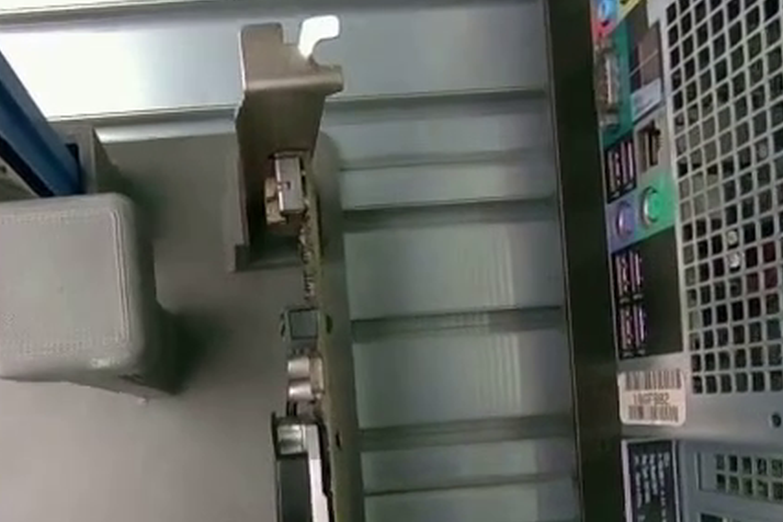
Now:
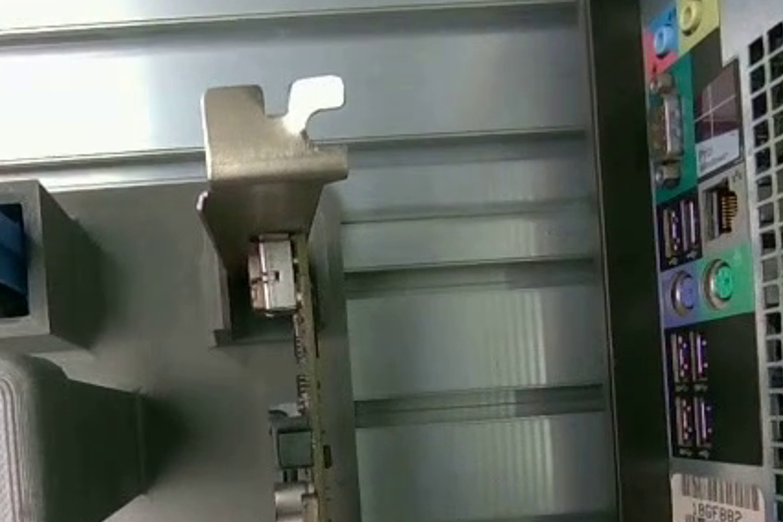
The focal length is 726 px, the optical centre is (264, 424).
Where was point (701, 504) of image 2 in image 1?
[640, 394]
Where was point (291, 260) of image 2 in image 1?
[300, 172]
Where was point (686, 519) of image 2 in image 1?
[629, 410]
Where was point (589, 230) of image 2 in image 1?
[548, 174]
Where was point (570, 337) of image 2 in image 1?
[534, 265]
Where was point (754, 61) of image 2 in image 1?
[670, 21]
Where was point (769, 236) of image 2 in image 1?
[683, 162]
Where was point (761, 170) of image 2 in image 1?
[677, 109]
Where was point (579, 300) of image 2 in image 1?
[541, 233]
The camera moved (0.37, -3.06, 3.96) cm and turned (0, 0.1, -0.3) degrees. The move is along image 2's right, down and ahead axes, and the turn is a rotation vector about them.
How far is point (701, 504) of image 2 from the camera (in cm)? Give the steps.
Match in image 1: (640, 394)
Lens distortion: small
With the camera's turn undone = (640, 394) rotated by (0, -0.1, 0.3) degrees = (639, 396)
Shift in y = 396 - 504 = -108 px
Pixels from centre = 396 - 424 = -28 px
Depth = (focal length * move down - pixels from centre * move ahead) / shift = (726 * (-3.06) - (-28) * 3.96) / (-108) = (-2221.56 - (-110.88)) / (-108) = -2110.68 / (-108) = 19.5 cm
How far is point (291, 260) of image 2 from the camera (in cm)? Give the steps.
Match in image 1: (300, 172)
Lens distortion: small
With the camera's turn undone = (300, 172) rotated by (0, -0.1, 0.3) degrees = (300, 172)
Shift in y = 172 - 260 = -88 px
Pixels from centre = 172 - 424 = -252 px
Depth = (focal length * move down - pixels from centre * move ahead) / shift = (726 * (-3.06) - (-252) * 3.96) / (-88) = (-2221.56 - (-997.92)) / (-88) = -1223.64 / (-88) = 13.9 cm
